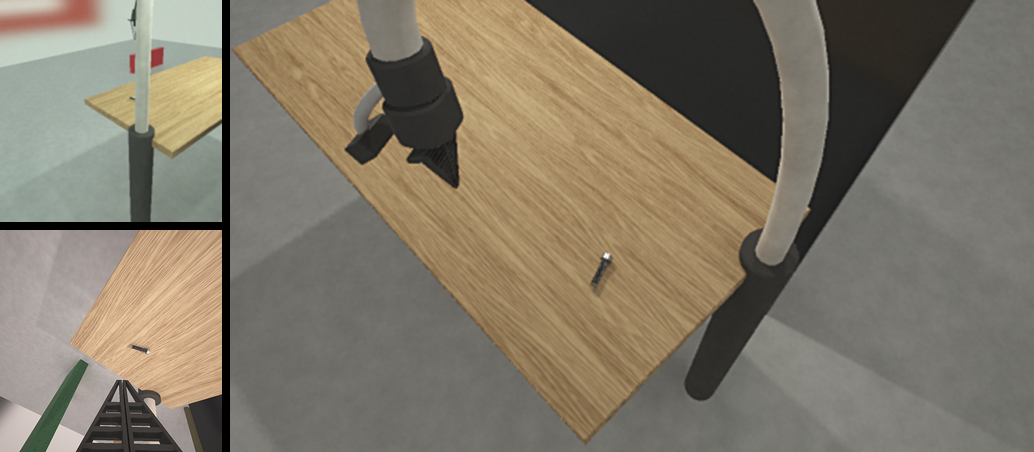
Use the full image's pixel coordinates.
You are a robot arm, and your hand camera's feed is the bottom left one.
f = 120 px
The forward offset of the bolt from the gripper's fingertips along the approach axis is 231mm.
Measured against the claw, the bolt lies right.
